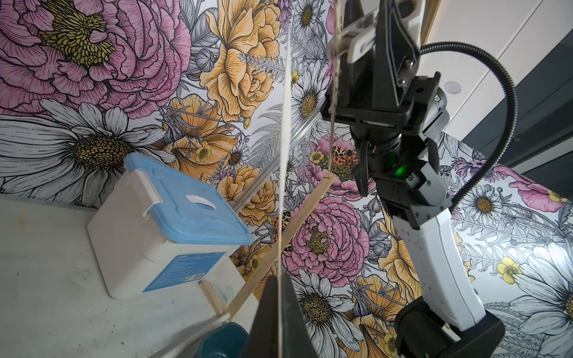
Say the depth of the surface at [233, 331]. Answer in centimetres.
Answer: 44.7
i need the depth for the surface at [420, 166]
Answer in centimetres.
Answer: 25.1
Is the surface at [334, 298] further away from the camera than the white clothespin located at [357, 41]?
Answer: Yes.
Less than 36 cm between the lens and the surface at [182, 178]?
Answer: No.
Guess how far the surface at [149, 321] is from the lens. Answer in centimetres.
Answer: 38.6
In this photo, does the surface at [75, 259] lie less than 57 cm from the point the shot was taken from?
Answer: Yes.
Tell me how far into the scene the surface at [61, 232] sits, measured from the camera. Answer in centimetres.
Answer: 38.4
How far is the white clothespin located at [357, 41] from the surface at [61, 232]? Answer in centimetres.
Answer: 56.7
